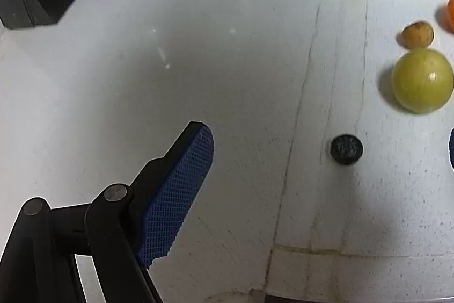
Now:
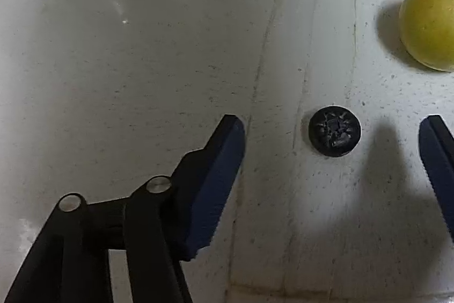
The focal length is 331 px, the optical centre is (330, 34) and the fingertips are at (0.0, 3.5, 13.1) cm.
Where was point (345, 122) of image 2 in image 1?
[353, 143]
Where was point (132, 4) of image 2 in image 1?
[177, 51]
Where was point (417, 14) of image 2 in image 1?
[401, 76]
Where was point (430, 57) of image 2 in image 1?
[410, 104]
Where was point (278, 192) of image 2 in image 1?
[309, 186]
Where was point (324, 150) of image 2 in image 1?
[340, 160]
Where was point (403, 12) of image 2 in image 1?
[394, 73]
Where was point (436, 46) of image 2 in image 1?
[412, 97]
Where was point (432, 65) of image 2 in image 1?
[413, 110]
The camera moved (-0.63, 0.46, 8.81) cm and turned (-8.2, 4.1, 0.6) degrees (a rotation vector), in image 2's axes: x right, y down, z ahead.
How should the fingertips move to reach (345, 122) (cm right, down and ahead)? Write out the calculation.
Same point in image 1: (353, 143)
Lens distortion: too large to triangulate
Depth by eye ≈ 13.8 cm
Right of the camera = (x - centre x) × depth / focal length = (345 - 330) × 13.8 / 331 = 0.6 cm
Down from the camera = (y - centre y) × depth / focal length = (122 - 34) × 13.8 / 331 = 3.7 cm
Offset = (right, down, depth) - fingertips = (0.6, 3.7, 13.8) - (0.0, 3.5, 13.1) = (0.6, 0.2, 0.7) cm
Would closing now pinch that exact spot? maybe
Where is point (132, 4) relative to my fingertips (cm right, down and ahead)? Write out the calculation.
Same point in image 1: (177, 51)
Lens distortion: too large to triangulate
Depth by eye ≈ 20.3 cm
Right of the camera ≈ -14.1 cm
Down from the camera ≈ -2.1 cm
Offset = (right, down, depth) - fingertips = (-14.1, -2.1, 20.3) - (0.0, 3.5, 13.1) = (-14.1, -5.6, 7.2) cm
Would closing now pinch that exact spot? no
